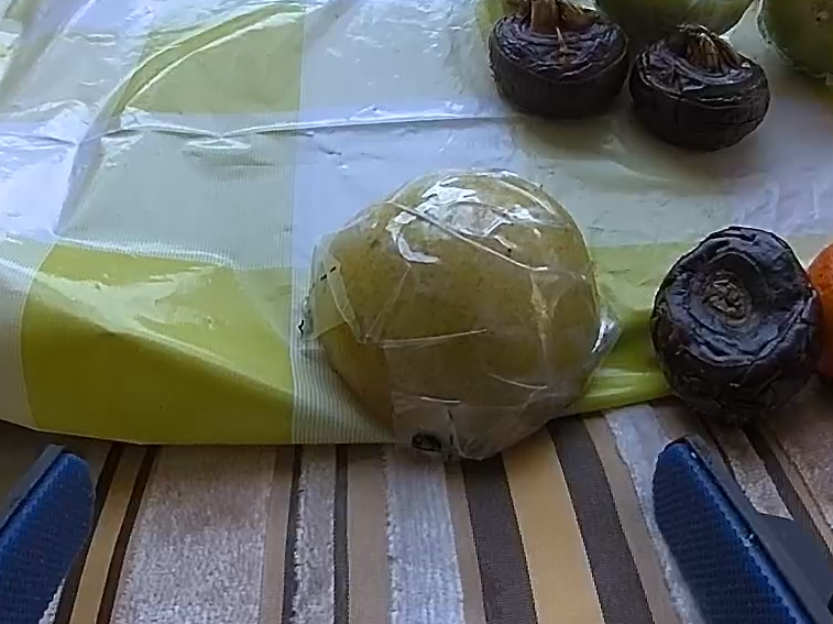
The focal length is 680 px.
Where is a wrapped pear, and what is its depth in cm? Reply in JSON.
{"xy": [457, 325], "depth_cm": 11.6}
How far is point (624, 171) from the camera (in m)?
0.17
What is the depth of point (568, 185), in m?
0.17
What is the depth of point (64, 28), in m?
0.23
